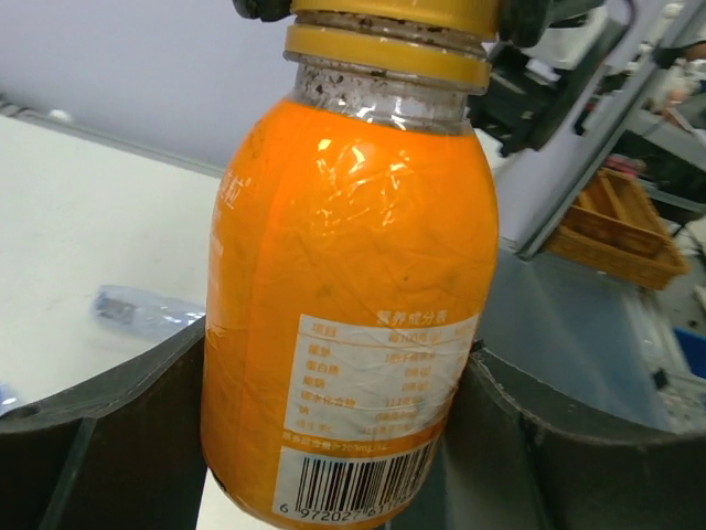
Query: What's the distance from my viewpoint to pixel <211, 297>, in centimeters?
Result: 9.9
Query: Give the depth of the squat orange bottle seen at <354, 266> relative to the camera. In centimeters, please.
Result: 8.1
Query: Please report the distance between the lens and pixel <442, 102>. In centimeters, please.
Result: 8.6
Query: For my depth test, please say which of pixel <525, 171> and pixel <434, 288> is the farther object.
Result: pixel <525, 171>
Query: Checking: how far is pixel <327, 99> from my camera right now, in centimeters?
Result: 8.5
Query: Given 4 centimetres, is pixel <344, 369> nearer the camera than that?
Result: No.
